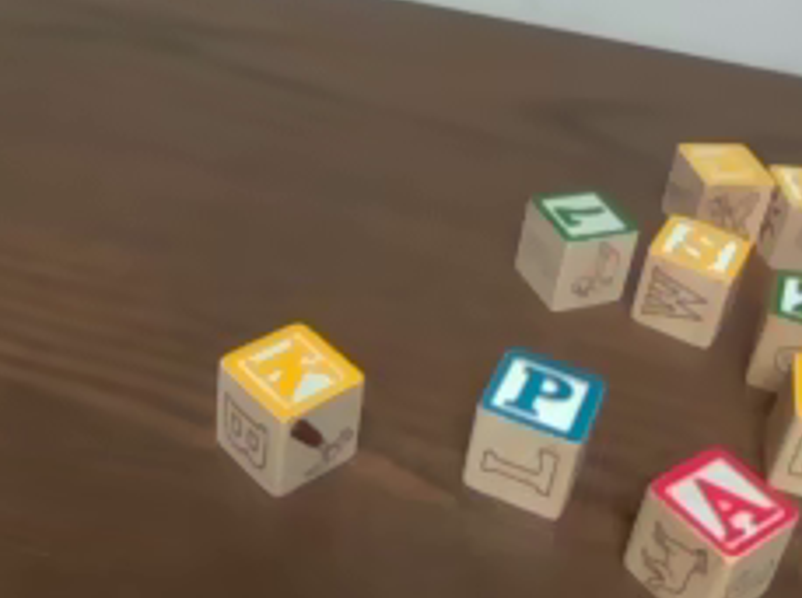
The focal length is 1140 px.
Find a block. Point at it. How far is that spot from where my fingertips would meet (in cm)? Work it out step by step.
Where the fingertips would meet: pixel (382, 582), depth ≈ 9.5 cm
Block: pixel (716, 522), depth ≈ 28.8 cm
Ahead = object depth − fingertip depth = 28.8 − 9.5 = 19.3 cm
Right of the fingertips ≈ 8.3 cm
Down from the fingertips ≈ 5.3 cm
Straight-line distance = √(ahead² + right² + down²) = √(19.3² + 8.3² + 5.3²) = 21.7 cm
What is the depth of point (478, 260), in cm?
42.8
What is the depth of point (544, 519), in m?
0.323
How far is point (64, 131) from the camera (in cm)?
47.4
